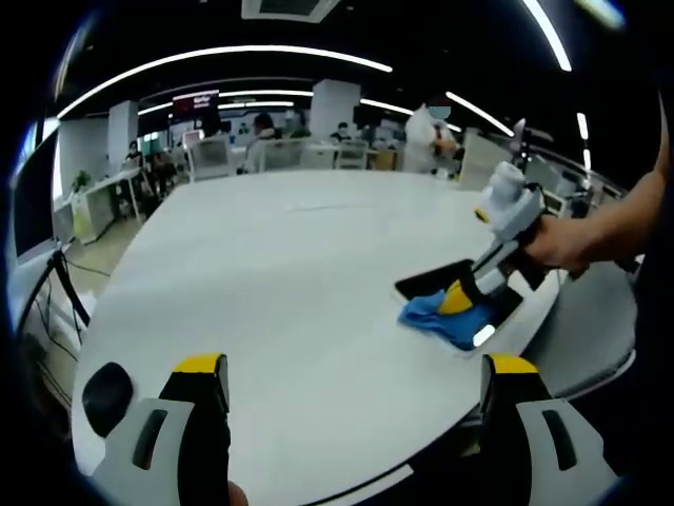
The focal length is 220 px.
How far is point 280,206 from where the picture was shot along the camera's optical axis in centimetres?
62.0

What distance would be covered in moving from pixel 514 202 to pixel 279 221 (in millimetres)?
485

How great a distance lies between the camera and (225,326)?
0.797ft

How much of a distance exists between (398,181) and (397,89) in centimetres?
412.3

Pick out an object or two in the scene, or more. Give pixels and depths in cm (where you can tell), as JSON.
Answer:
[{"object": "crumpled blue cleaning cloth", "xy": [440, 319], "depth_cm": 25.9}, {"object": "round white table", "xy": [284, 273], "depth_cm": 35.2}, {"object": "flat rectangular dark mirror", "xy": [437, 283]}]

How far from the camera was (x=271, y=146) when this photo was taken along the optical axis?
70.29 inches

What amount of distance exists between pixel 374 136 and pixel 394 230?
4052 millimetres

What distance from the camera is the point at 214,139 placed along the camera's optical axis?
5.163 feet

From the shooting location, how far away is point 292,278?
341mm

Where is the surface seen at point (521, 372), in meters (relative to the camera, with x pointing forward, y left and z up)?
(0.069, -0.081, -0.053)

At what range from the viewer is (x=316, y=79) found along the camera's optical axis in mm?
3373

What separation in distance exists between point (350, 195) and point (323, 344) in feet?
2.00

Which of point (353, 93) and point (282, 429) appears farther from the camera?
point (353, 93)

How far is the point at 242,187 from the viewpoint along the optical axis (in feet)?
2.64

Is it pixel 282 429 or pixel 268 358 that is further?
pixel 268 358

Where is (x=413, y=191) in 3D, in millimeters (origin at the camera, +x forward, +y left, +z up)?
(958, -301, 298)

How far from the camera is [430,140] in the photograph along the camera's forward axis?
1.61m

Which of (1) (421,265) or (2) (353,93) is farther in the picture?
(2) (353,93)
